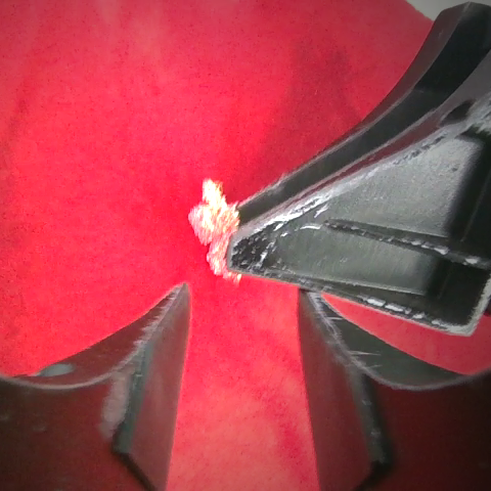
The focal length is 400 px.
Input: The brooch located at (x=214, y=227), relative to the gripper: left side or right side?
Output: For alignment with the brooch located at (x=214, y=227), the direction of travel is left.
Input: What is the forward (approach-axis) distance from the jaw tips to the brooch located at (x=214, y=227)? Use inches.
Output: Depth-wise, along the approach, the brooch located at (x=214, y=227) lies in front of the fingers by 1.1 inches.
